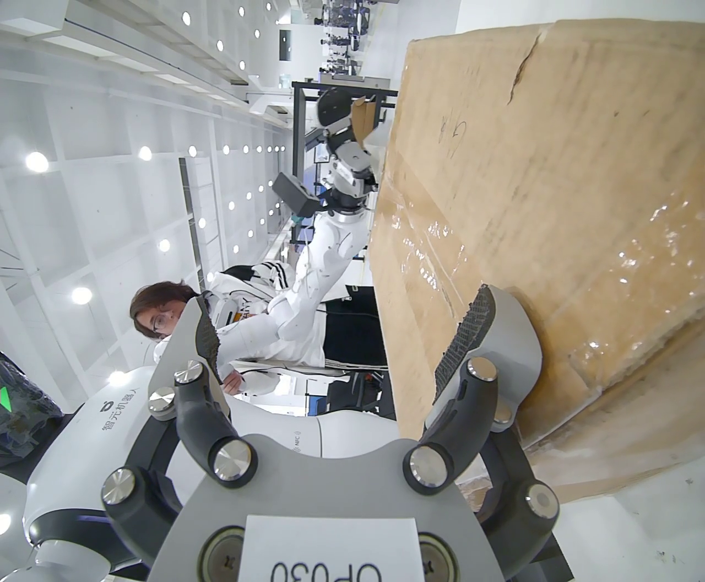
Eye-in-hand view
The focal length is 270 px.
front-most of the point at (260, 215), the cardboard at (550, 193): cardboard at (550, 193)
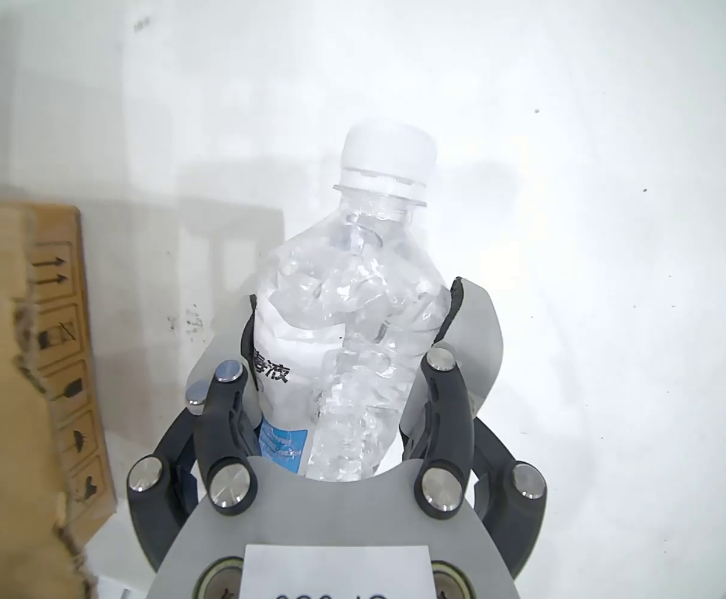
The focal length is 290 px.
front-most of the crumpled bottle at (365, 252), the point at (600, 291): crumpled bottle at (365, 252)
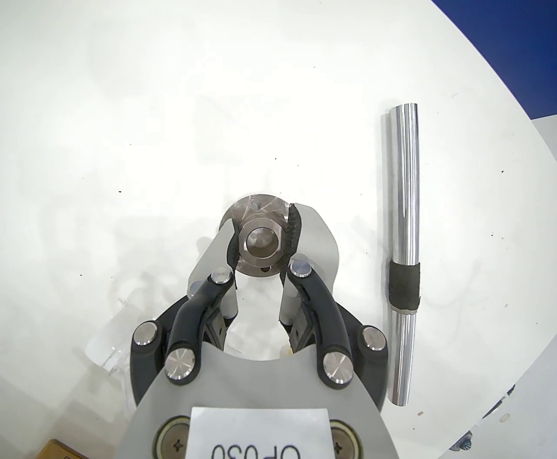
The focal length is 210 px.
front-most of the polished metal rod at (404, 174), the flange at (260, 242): flange
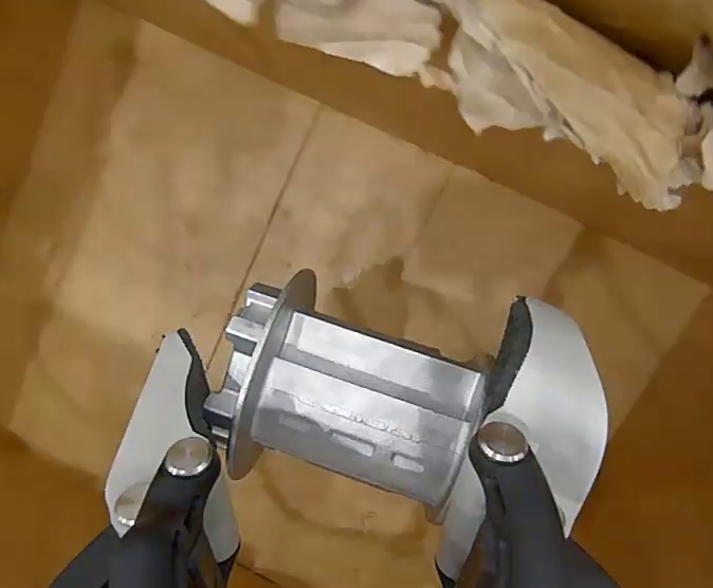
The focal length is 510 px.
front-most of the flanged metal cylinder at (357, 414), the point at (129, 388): flanged metal cylinder at (357, 414)
